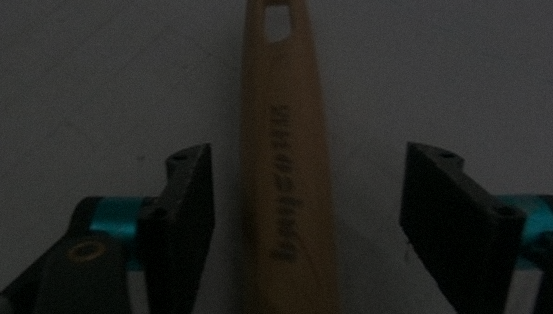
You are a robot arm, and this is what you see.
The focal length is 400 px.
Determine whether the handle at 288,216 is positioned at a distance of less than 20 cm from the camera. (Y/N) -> Y
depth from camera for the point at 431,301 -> The point at 431,301 sits about 10.8 cm away.
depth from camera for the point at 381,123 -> Roughly 12.9 cm.
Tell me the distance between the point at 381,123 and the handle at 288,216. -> About 5.3 cm, straight-line.
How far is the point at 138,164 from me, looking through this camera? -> It's roughly 12.1 cm from the lens.
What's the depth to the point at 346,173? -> 12.2 cm from the camera.
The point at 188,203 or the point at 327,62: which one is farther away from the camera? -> I'd go with the point at 327,62.
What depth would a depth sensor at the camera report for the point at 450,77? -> Somewhere near 13.7 cm.
